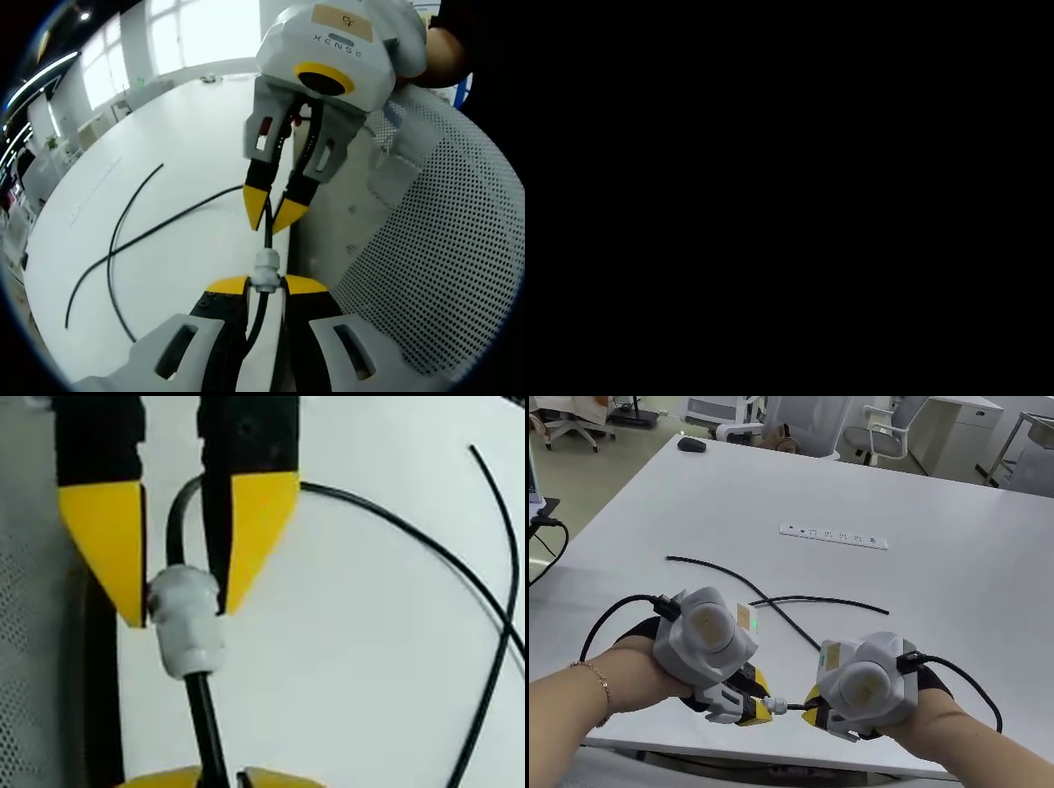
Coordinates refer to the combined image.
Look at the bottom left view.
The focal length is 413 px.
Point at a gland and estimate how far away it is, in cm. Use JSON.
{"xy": [186, 617], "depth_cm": 10.9}
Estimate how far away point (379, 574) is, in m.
0.271
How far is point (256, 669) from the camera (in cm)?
21.5
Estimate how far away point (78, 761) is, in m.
0.182
